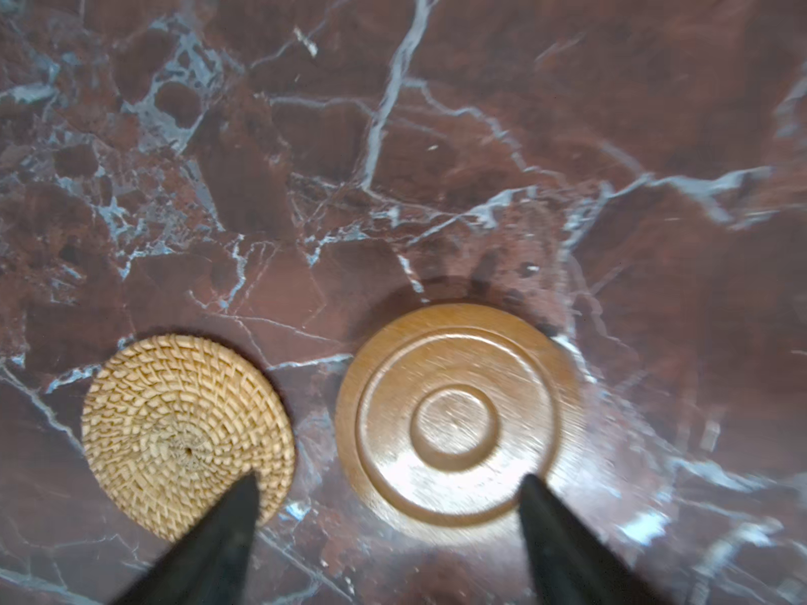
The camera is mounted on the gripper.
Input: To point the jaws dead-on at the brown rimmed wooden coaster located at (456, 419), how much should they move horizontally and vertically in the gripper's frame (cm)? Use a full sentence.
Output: Move the gripper 3 cm to the right and 3 cm down.
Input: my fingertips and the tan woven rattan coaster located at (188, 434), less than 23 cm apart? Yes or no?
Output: Yes
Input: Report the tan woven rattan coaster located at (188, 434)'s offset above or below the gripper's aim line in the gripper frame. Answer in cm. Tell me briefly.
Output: Shift 4 cm down.
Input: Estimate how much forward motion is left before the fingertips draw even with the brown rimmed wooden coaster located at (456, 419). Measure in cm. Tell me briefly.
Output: Around 5 cm to go.
